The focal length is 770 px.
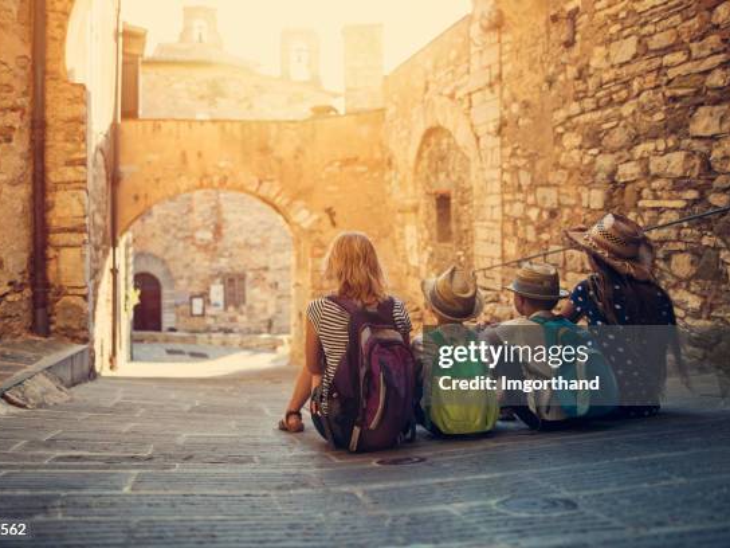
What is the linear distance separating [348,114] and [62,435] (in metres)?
8.03

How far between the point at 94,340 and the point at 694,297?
16.7 ft

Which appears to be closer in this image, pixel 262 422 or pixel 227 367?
pixel 262 422

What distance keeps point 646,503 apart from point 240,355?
15.9 meters

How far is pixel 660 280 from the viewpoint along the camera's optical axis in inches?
197

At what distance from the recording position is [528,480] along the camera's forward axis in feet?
8.42

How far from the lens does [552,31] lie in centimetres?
634

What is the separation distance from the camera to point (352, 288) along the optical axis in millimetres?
3318

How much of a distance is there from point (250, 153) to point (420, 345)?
24.7ft

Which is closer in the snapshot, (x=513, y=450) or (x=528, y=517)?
(x=528, y=517)

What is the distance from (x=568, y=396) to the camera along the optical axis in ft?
11.2

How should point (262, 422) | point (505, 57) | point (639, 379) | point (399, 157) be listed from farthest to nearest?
point (399, 157), point (505, 57), point (262, 422), point (639, 379)

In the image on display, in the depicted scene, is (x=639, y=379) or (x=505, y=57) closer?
(x=639, y=379)

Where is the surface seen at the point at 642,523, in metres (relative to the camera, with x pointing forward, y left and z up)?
(2.04, -0.73, -0.66)

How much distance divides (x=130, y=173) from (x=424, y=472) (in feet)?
27.5

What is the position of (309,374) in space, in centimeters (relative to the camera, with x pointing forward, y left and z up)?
(354, 26, -46)

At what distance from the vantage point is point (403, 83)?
33.6ft

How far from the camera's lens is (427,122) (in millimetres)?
9354

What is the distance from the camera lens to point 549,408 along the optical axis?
11.3ft

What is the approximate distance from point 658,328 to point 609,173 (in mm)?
2177

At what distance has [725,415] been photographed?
3.50 meters

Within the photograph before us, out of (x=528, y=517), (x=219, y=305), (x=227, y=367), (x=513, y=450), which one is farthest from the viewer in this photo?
(x=219, y=305)

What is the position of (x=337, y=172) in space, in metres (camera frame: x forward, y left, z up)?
(10.85, 0.39, 1.43)
